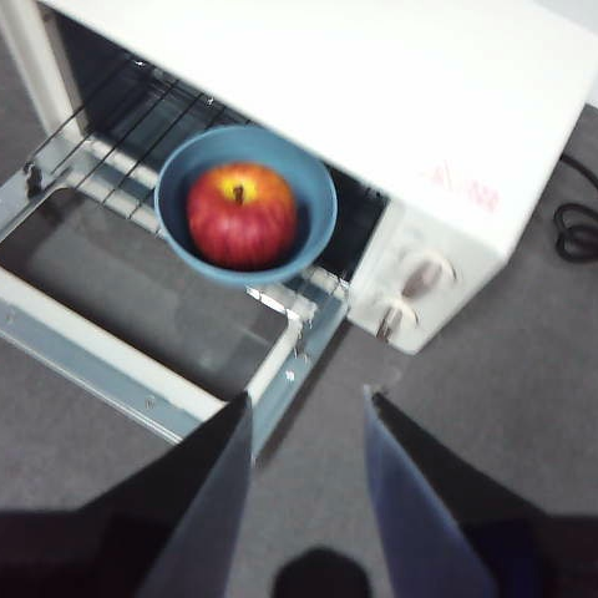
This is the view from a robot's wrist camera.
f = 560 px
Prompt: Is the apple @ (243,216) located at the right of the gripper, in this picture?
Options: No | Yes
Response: No

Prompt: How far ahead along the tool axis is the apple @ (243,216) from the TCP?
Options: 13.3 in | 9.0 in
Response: 9.0 in

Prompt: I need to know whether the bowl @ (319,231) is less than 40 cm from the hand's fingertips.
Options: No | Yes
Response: Yes

